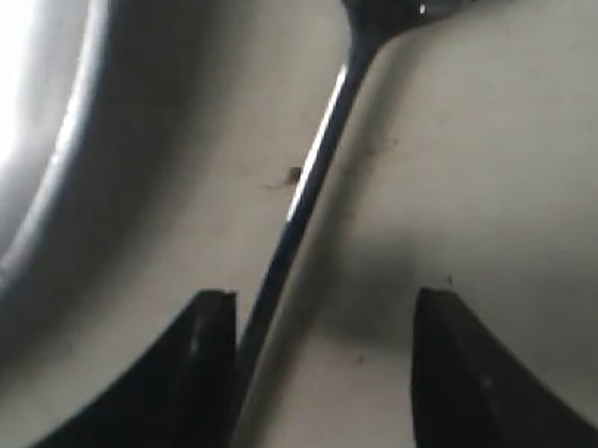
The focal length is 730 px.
(1) Checking: how far is the spoon seen at column 363, row 46 from my camera right now?
(1) 4.5 inches
(2) 3.2 inches
Solution: 1
(2) Can you tell how far point column 492, row 243 is from the camera?
(1) 3.1 inches
(2) 5.3 inches
(3) 9.3 inches
(4) 1.8 inches
Solution: 2
(3) Which has the larger distance to the camera, point column 487, row 142 or point column 166, row 343?
(1) point column 487, row 142
(2) point column 166, row 343
Solution: 1
(4) How far does point column 546, row 48 sit from point column 395, row 314?
(1) 4.4 inches
(2) 2.2 inches
Solution: 2
(5) How far does the camera sit from point column 321, row 155?
(1) 4.9 inches
(2) 3.5 inches
(3) 10.1 inches
(4) 7.1 inches
Solution: 1
(6) Distance of point column 395, row 314 from camera < 13 inches?
(1) Yes
(2) No
Solution: 1
(7) Check whether the distance from the camera to point column 595, row 187 is below 10 inches.
(1) Yes
(2) No
Solution: 1
